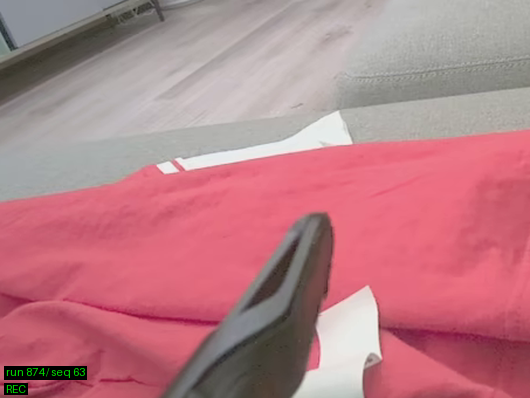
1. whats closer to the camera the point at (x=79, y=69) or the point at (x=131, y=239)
the point at (x=131, y=239)
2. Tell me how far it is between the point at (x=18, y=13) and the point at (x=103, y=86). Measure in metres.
~0.49m
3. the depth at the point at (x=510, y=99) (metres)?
~0.39m
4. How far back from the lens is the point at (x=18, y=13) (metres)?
~2.56m
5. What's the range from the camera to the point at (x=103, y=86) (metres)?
~2.40m
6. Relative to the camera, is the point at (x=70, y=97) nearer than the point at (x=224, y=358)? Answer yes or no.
no
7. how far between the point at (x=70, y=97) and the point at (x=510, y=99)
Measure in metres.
~2.17m
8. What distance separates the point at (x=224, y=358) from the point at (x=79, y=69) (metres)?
~2.81m
